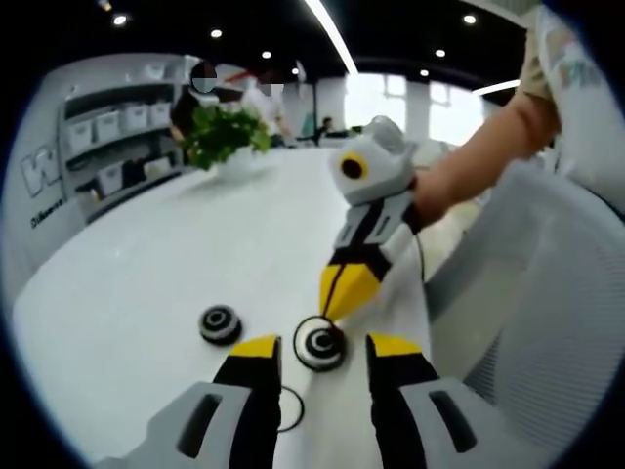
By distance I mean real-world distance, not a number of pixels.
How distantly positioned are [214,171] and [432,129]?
4.560 meters

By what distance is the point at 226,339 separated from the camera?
0.163 metres

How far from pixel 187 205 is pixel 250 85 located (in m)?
3.217

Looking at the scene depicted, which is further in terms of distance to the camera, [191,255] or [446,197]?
[191,255]

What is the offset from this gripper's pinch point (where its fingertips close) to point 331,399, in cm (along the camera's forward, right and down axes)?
(1.2, 0.5, 6.5)

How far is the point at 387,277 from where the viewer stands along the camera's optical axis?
0.833 feet

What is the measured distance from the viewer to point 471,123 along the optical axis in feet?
10.657

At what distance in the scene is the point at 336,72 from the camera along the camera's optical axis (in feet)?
11.817

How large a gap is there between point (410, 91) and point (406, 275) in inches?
195.27

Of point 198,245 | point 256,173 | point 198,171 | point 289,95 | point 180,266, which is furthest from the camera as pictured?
point 289,95

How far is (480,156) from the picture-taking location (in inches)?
7.35

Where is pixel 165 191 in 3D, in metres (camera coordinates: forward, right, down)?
(0.713, -0.680, -0.218)

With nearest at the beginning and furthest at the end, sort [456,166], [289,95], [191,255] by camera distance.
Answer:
[456,166], [191,255], [289,95]

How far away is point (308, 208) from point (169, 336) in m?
0.361

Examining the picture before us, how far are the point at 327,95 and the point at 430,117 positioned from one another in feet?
7.730

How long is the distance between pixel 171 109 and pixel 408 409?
8.468 ft

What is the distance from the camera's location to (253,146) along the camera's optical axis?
0.694 meters

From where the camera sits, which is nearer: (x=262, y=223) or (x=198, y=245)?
(x=198, y=245)

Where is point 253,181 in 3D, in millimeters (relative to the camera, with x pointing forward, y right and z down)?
(688, -236, -209)

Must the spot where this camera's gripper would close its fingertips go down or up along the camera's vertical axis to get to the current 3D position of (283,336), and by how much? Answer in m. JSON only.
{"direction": "down", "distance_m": 0.033}

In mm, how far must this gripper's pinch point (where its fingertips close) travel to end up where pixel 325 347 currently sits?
45

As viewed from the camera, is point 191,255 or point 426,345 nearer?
point 426,345

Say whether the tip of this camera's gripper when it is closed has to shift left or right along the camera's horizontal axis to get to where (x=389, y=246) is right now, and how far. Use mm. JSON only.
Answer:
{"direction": "right", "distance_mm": 50}

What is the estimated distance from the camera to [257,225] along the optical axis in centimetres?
38.3

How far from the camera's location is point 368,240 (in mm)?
170

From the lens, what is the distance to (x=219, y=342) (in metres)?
0.163

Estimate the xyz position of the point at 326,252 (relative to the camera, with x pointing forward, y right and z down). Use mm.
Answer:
(303, 9, 17)
